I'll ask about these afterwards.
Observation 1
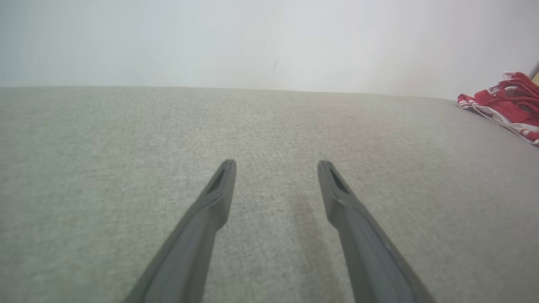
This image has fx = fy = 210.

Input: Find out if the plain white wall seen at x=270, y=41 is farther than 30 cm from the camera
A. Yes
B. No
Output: A.
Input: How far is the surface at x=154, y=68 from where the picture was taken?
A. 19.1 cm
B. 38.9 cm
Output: B.
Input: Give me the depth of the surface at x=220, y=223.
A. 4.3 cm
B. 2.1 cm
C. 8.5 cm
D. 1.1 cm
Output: C.
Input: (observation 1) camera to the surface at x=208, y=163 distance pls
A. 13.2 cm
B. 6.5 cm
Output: A.
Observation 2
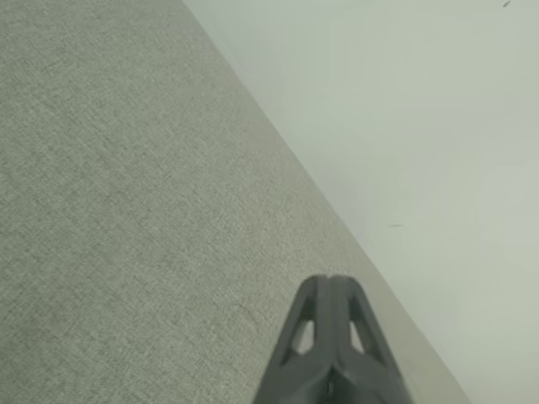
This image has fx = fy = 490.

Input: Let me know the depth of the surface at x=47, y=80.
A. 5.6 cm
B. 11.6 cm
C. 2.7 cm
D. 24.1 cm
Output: D.
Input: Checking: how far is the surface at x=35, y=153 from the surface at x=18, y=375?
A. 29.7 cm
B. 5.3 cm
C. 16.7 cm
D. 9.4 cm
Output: D.
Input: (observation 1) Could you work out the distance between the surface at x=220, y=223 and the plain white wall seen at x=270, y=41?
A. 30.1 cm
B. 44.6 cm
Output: B.
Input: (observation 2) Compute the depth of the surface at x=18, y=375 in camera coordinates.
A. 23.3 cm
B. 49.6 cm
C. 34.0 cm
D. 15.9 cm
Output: D.
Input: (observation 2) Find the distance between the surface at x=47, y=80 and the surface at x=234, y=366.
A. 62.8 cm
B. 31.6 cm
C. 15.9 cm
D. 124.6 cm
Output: C.
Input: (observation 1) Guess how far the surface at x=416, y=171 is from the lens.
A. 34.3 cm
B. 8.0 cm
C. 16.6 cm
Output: C.
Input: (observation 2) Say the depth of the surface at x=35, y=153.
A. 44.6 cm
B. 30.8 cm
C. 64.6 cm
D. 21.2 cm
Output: D.
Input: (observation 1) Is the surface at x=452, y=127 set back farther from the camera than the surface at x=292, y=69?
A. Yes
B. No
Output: B.
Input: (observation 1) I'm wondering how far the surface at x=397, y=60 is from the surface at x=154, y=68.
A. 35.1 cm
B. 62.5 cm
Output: B.
